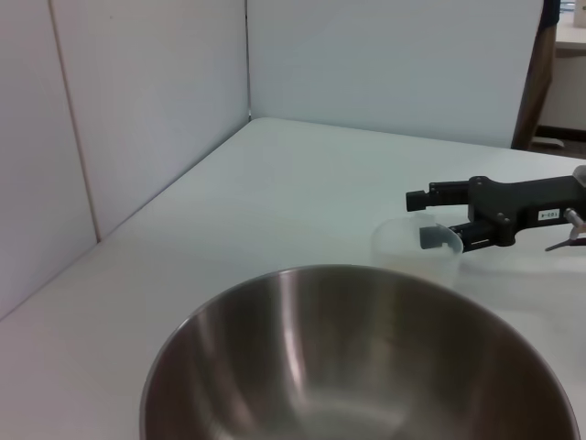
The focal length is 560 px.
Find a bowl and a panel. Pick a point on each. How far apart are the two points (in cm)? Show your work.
Bowl: pixel (366, 368), depth: about 39.6 cm
Panel: pixel (138, 120), depth: about 59.8 cm
Gap in the image plane: about 30.1 cm
Depth gap = 59.8 - 39.6 = 20.2 cm
Distance = sqrt(gap in the image plane^2 + depth gap^2) = sqrt(30.1^2 + 20.2^2) = 36.2 cm
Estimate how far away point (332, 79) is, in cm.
81.7
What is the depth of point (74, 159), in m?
0.516
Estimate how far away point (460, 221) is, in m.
0.606
